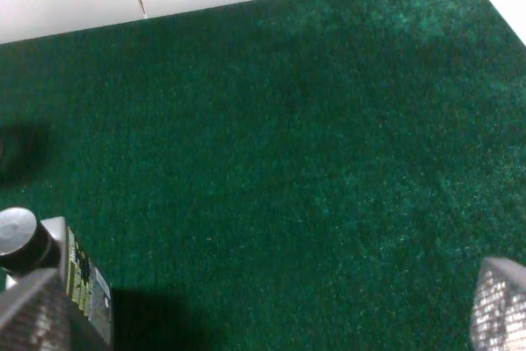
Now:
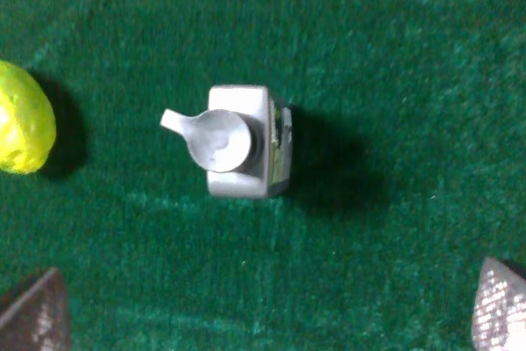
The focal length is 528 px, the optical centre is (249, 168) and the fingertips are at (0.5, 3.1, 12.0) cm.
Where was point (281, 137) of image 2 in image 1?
[87, 277]
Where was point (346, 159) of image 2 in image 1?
[166, 321]
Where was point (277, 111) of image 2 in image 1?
[81, 250]
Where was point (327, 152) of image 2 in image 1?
[148, 320]
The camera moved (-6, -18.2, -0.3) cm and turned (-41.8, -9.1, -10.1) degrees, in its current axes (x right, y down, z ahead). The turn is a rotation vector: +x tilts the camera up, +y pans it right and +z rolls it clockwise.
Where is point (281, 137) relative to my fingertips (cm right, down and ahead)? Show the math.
Match in image 1: (87, 277)
Lens distortion: small
With the camera's turn undone = (87, 277) rotated by (41.8, 9.1, 10.1) degrees = (181, -162)
Parallax in y = -162 - 137 = -299 px
Pixels from centre = -162 - 168 = -330 px
Depth = (focal length * move down - pixels from centre * move ahead) / parallax = (528 * (-18.2) - (-330) * (-0.3)) / (-299) = (-9609.6 - 99) / (-299) = -9708.6 / (-299) = 32.5 cm
Right of the camera = (x - centre x) * depth / focal length = (281 - 249) * 32.5 / 528 = 2.0 cm
Down from the camera = (y - centre y) * depth / focal length = (137 - 168) * 32.5 / 528 = -1.9 cm
From the fingertips = (right, down, depth) - fingertips = (2.0, -1.9, 32.5) - (0.5, 3.1, 12.0) = (1.5, -5.0, 20.5) cm
Is that point where the fingertips would close? no
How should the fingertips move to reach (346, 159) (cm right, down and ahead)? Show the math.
Match in image 1: (166, 321)
Lens distortion: small
With the camera's turn undone = (166, 321) rotated by (41.8, 9.1, 10.1) degrees = (261, -94)
Parallax in y = -94 - 159 = -253 px
Pixels from centre = -94 - 168 = -262 px
Depth = (focal length * move down - pixels from centre * move ahead) / parallax = (528 * (-18.2) - (-262) * (-0.3)) / (-253) = (-9609.6 - 78.6) / (-253) = -9688.2 / (-253) = 38.3 cm
Right of the camera = (x - centre x) * depth / focal length = (346 - 249) * 38.3 / 528 = 7.0 cm
Down from the camera = (y - centre y) * depth / focal length = (159 - 168) * 38.3 / 528 = -0.7 cm
From the fingertips = (right, down, depth) - fingertips = (7.0, -0.7, 38.3) - (0.5, 3.1, 12.0) = (6.5, -3.8, 26.3) cm
Is that point where the fingertips would close? no
